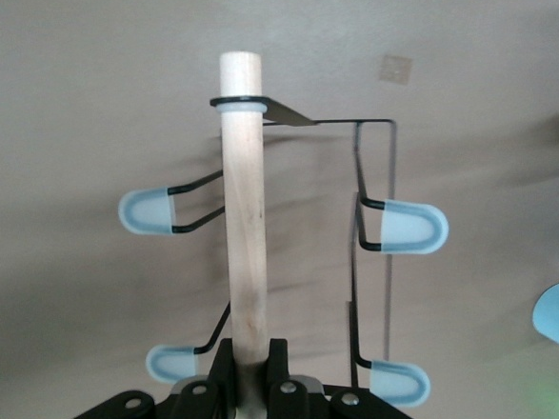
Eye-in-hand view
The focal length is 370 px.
**Question:** Is it pixel (x=215, y=379) or pixel (x=87, y=414) that's farther from the camera?
**Answer:** pixel (x=215, y=379)

**Question:** What distance separates pixel (x=429, y=148) from the camera, in mm? Number only.
**Answer:** 379

**Question:** Length of the straight line joining pixel (x=87, y=414) and pixel (x=215, y=379), in mm? Number only.
**Answer:** 40

**Question:** Of pixel (x=228, y=135) and pixel (x=174, y=117), which sits deeper in the scene?
**Answer:** pixel (x=174, y=117)

